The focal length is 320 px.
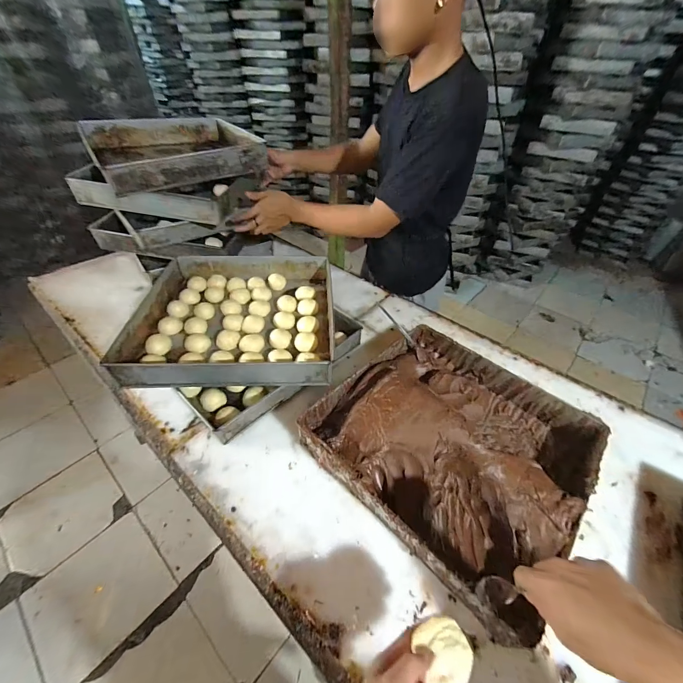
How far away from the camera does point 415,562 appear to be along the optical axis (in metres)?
0.461

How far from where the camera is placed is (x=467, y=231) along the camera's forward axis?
221.9 cm

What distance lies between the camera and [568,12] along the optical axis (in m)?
1.673

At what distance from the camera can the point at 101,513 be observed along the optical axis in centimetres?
131.8

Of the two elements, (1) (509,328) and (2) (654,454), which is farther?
(1) (509,328)

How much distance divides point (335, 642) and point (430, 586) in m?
0.145

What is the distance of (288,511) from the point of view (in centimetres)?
51.3

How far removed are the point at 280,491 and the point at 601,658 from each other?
1.378 feet

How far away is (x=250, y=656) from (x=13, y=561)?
3.187 ft

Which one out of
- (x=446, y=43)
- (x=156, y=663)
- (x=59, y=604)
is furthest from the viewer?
(x=59, y=604)

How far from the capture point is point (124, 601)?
4.024 ft

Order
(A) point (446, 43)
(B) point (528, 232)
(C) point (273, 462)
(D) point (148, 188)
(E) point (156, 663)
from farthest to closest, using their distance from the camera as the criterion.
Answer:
(B) point (528, 232)
(E) point (156, 663)
(D) point (148, 188)
(A) point (446, 43)
(C) point (273, 462)

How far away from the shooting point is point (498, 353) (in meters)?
0.809

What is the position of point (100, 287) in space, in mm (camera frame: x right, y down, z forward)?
(-653, -145, 861)

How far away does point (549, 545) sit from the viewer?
439 millimetres

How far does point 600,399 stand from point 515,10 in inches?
73.93

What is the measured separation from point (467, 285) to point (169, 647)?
2.675 meters

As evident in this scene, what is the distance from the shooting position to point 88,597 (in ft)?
3.868

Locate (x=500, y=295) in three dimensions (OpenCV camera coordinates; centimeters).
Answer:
(128.9, -37.1, 258.1)

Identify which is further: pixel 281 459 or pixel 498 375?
pixel 498 375

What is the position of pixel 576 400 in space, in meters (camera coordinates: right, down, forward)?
(0.515, 0.129, 0.697)

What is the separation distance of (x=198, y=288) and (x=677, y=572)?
1.061 meters

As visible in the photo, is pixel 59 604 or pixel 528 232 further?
pixel 528 232
